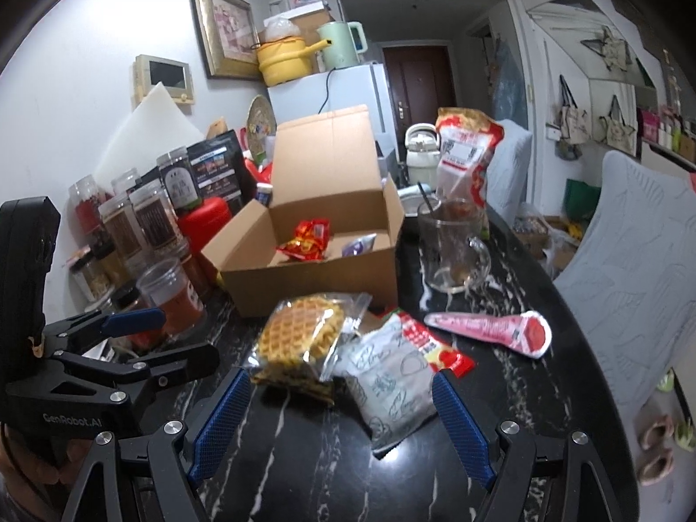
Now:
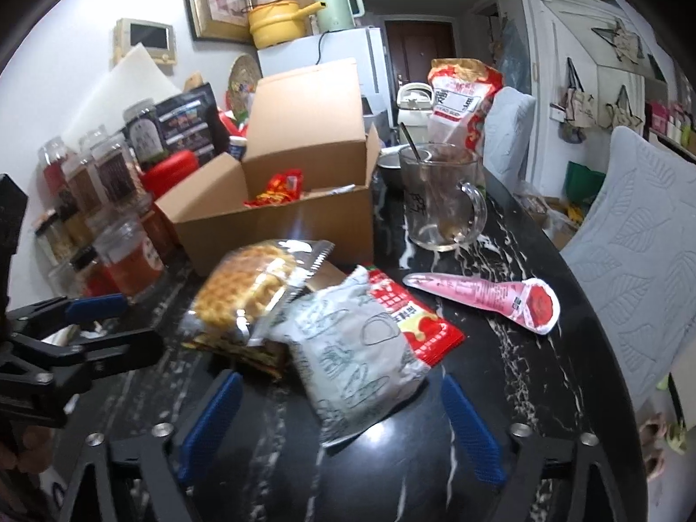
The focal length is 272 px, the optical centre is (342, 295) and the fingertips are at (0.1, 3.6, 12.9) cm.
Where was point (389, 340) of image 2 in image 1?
[421, 370]
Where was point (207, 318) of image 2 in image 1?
[274, 360]
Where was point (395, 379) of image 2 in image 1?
[426, 399]
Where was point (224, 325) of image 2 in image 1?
[292, 365]
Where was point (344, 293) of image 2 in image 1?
[386, 337]
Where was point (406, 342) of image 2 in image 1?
[432, 371]
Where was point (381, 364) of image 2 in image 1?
[415, 388]
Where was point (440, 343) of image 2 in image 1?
[456, 370]
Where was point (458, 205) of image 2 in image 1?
[466, 249]
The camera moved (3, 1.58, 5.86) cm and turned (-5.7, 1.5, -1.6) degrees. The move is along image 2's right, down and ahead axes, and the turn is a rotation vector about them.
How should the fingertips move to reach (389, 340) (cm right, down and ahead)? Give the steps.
In image 1: (421, 370)
Lens distortion: too large to triangulate
Depth by eye ≈ 16.8 cm
Right of the camera = (x - centre x) · depth / focal length = (389 - 342) · 16.8 / 272 = 2.9 cm
Down from the camera = (y - centre y) · depth / focal length = (340 - 295) · 16.8 / 272 = 2.8 cm
From the fingertips = (right, down, depth) - fingertips = (2.9, 2.8, 16.8) - (0.1, 3.6, 12.9) = (2.8, -0.8, 3.9) cm
Would closing now pinch that exact spot? no
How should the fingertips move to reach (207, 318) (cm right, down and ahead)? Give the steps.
In image 1: (274, 360)
Lens distortion: too large to triangulate
Depth by eye ≈ 18.2 cm
Right of the camera ≈ -10.0 cm
Down from the camera ≈ 1.7 cm
From the fingertips = (right, down, depth) - fingertips = (-10.0, 1.7, 18.2) - (0.1, 3.6, 12.9) = (-10.1, -1.9, 5.3) cm
Would closing now pinch that exact spot? no
